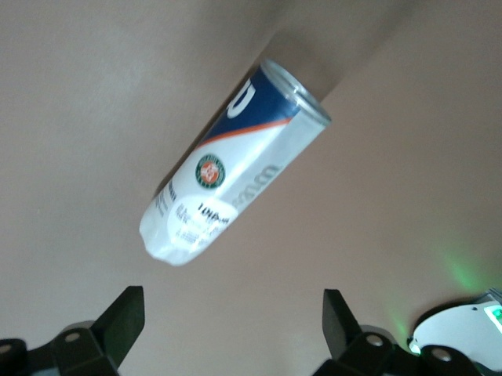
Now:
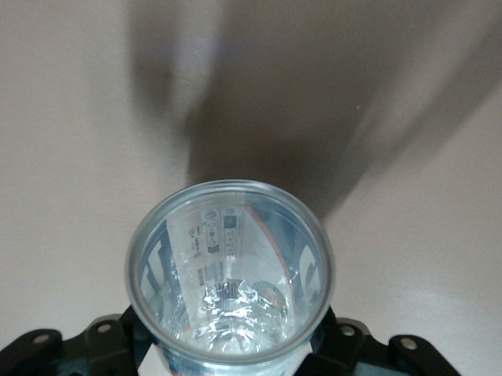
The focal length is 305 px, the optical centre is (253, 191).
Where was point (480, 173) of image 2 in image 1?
[393, 83]
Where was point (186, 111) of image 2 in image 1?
out of view
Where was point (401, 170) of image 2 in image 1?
[359, 68]
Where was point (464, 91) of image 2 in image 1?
[397, 24]
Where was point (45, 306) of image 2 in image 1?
[23, 153]
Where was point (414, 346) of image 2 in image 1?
on the gripper
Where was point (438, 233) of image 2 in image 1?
[364, 126]
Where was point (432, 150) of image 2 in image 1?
[376, 58]
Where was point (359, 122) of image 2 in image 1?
[349, 26]
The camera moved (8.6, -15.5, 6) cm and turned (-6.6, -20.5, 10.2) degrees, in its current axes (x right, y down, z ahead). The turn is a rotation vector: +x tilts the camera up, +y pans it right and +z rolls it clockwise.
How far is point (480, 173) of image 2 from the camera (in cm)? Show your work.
Match in image 1: (393, 83)
Lens distortion: small
Corrected for the turn = (393, 83) rotated by (6.6, 20.5, -10.2) degrees = (539, -40)
Disparity in y = -40 - 173 = -213 px
Pixels from centre = -40 - 191 = -231 px
Depth = (focal length * move down - pixels from centre * move ahead) / disparity = (305 * (-15.5) - (-231) * 6) / (-213) = (-4727.5 - (-1386)) / (-213) = -3341.5 / (-213) = 15.7 cm
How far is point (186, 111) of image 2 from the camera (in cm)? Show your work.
Match in image 1: out of view, so can't triangulate
Estimated depth ≈ 13.9 cm
